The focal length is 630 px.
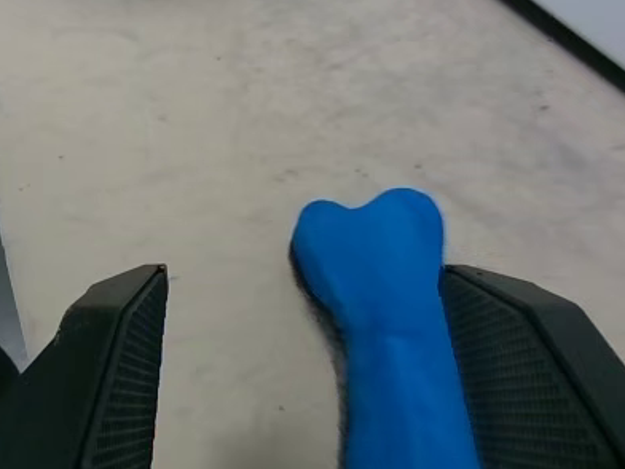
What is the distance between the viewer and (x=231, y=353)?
14.9 centimetres

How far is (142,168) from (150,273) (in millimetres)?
80

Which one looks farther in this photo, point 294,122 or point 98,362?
point 294,122

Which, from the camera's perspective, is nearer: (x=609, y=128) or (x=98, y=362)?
(x=98, y=362)

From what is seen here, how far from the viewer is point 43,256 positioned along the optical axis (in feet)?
0.499

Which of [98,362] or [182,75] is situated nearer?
[98,362]

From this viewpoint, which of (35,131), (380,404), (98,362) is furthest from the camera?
(35,131)

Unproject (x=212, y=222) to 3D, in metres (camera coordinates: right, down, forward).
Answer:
(-0.027, -0.003, 0.168)

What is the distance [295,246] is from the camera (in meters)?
0.163

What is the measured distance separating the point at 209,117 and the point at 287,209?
0.039 metres

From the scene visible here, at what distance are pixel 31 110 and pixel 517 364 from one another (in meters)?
0.152

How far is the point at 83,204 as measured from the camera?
16.2cm

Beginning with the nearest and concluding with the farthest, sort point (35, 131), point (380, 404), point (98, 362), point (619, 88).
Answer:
point (98, 362) < point (380, 404) < point (35, 131) < point (619, 88)

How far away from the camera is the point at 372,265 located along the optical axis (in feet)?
0.491

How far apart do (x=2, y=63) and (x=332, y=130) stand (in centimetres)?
10.4

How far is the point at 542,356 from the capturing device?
75 millimetres

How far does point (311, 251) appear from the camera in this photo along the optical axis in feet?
0.520

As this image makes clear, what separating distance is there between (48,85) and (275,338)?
10.3cm

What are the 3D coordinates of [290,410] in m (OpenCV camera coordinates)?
(-0.005, 0.040, 0.145)

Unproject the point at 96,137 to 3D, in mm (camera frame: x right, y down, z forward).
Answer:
(-62, -28, 175)

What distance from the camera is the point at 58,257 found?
0.153m

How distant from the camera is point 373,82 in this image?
0.678 ft

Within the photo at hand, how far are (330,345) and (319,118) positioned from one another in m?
0.074
